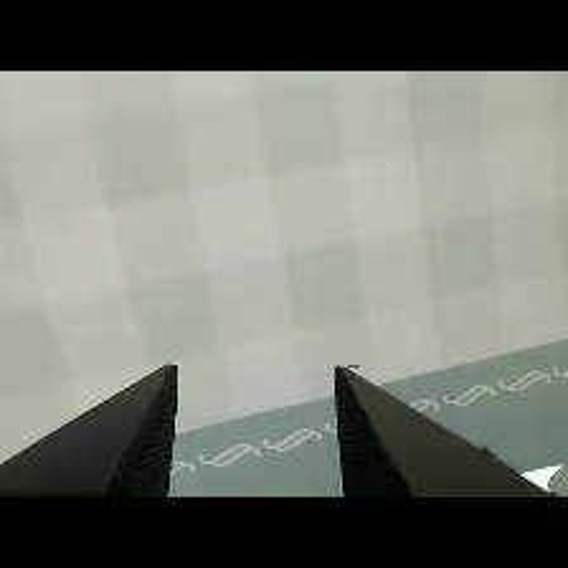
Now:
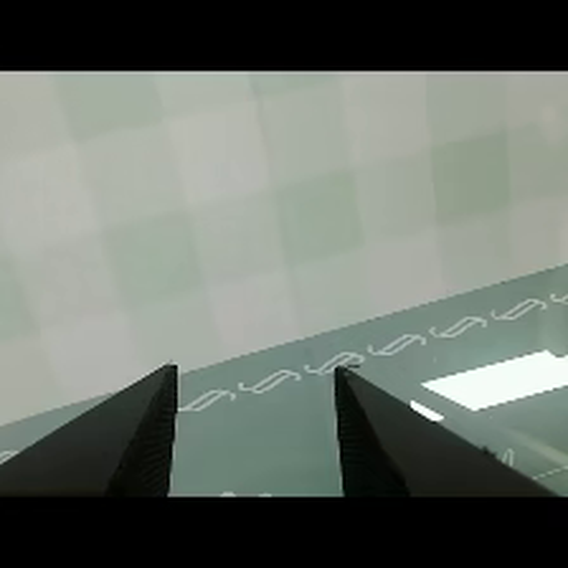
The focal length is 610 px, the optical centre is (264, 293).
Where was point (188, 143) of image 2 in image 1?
[364, 185]
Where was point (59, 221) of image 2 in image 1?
[251, 244]
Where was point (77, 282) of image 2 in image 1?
[258, 300]
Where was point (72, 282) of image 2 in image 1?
[254, 300]
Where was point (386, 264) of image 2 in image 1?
[518, 303]
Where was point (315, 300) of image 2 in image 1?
[457, 331]
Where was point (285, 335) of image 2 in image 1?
[428, 363]
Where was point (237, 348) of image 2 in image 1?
[386, 372]
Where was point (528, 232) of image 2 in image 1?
out of view
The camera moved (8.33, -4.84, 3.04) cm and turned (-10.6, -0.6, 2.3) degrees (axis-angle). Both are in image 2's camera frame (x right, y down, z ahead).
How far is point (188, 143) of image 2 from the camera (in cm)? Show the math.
Match in image 1: (364, 185)
Lens distortion: small
Without the rotation = (364, 185) rotated by (10.6, 0.6, -2.3) degrees = (369, 59)
Parallax in x = 369 − 188 = 181 px
Pixels from centre = 369 − 264 = 105 px
Depth = (focal length × move right − pixels from centre × move ahead) ÷ parallax = (610 × 8.33 − 105 × 3.04) ÷ 181 = (5081.3 − 319.2) ÷ 181 = 4762.1 ÷ 181 = 26.3 cm
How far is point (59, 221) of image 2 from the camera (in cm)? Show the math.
Match in image 1: (251, 244)
Lens distortion: small
Without the rotation = (251, 244) rotated by (10.6, 0.6, -2.3) degrees = (253, 128)
Parallax in x = 253 − 59 = 194 px
Pixels from centre = 253 − 264 = -11 px
Depth = (focal length × move right − pixels from centre × move ahead) ÷ parallax = (610 × 8.33 − (-11) × 3.04) ÷ 194 = (5081.3 − (-33.44)) ÷ 194 = 5114.74 ÷ 194 = 26.4 cm
